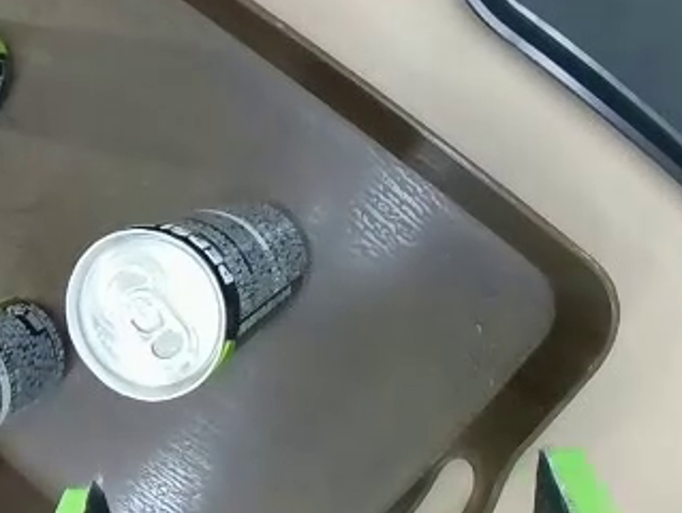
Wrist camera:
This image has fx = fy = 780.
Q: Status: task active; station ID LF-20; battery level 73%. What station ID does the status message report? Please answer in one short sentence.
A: The reported station ID is LF-20.
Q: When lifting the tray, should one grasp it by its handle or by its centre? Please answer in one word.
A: Handle
Q: Please give distance of the brown tray at x=432, y=263 from pixel x=328, y=411.
A: Roughly 8.1 cm
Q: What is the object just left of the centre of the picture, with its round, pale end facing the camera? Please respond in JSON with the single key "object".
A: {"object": "drink can"}
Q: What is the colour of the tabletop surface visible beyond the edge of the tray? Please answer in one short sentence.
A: The tabletop surface is beige.
